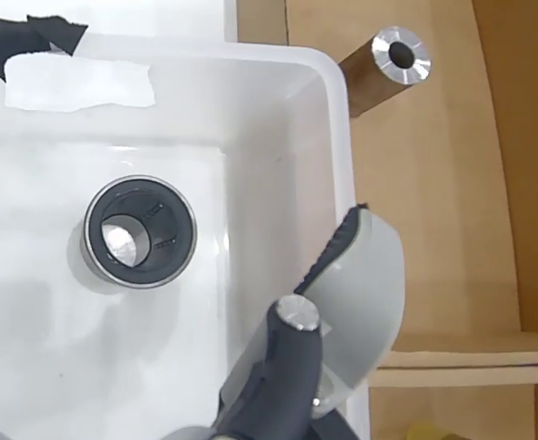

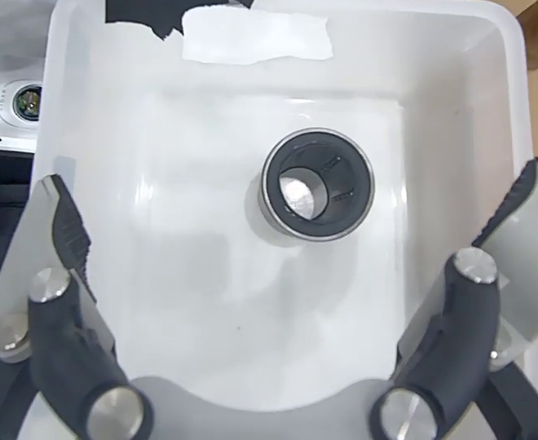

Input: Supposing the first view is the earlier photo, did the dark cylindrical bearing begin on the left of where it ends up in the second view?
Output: Yes
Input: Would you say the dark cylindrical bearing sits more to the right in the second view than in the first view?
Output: Yes
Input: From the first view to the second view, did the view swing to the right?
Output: No
